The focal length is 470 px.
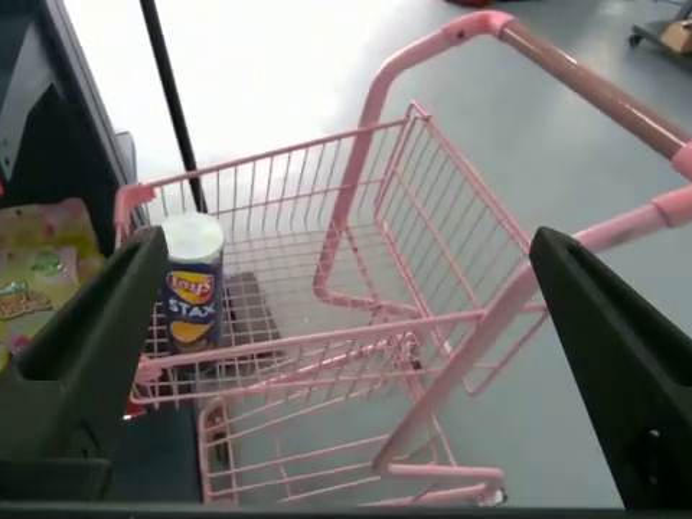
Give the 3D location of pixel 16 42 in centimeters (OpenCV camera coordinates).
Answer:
(-36.2, -23.9, 48.7)

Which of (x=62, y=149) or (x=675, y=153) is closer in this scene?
(x=675, y=153)

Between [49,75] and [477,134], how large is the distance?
74.68 inches

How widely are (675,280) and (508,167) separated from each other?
71.8 centimetres

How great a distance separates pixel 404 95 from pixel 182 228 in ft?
6.963

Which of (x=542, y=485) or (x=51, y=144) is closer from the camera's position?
(x=51, y=144)

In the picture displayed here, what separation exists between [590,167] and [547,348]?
3.440ft

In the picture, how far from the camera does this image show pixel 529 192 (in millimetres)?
1899

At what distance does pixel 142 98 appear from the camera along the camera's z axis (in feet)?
6.560

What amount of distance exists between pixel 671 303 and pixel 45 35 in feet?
5.646

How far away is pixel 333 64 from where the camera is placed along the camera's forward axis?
2.422m

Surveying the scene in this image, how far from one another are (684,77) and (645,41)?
0.381 metres

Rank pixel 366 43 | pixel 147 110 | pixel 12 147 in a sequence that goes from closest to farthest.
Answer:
pixel 12 147
pixel 147 110
pixel 366 43

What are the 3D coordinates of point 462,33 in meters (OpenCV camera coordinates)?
(0.159, -0.313, 0.665)

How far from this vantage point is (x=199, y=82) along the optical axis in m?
2.218

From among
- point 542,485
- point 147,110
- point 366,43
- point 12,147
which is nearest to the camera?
point 12,147

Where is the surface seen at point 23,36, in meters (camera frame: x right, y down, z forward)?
(-0.361, -0.250, 0.496)

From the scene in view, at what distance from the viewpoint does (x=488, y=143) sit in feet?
6.937

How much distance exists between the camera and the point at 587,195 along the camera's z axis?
190.4cm

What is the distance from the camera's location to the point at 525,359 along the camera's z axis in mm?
1276

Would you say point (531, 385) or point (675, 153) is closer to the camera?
point (675, 153)

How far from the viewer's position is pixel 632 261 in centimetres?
162.7

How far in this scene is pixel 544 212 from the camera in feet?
6.007
